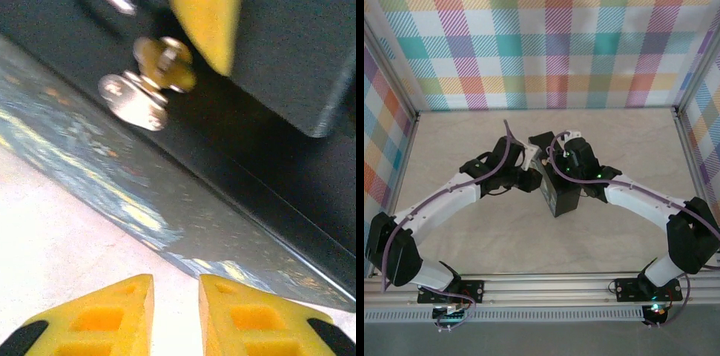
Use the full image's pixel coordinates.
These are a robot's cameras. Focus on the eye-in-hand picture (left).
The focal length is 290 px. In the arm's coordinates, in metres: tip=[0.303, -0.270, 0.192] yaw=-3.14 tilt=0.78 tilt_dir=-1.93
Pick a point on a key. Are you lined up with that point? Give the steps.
Key: pixel (136, 100)
Going straight down, the gripper lands at: (110, 268)
Error right in the picture ≈ -0.017 m (measured parallel to the ground, though from here the point appears right of the landing spot)
Error up in the picture ≈ 0.059 m
Picture right, in the arm's axes = (cos(yaw), sin(yaw)) = (cos(-3.14), sin(-3.14)) = (-1.000, -0.002)
Picture up, in the arm's axes = (-sin(yaw), cos(yaw)) = (0.002, -1.000)
Move = error right · picture right + error up · picture up = -0.017 · (-1.000, -0.002) + 0.059 · (0.002, -1.000) = (0.017, -0.059) m
Target = tip + move = (0.303, -0.270) + (0.017, -0.059) = (0.320, -0.329) m
Length of the move = √(0.017² + (-0.059)²) = 0.061 m
Lined up (within 0.02 m)? 0.061 ≥ 0.02, so no
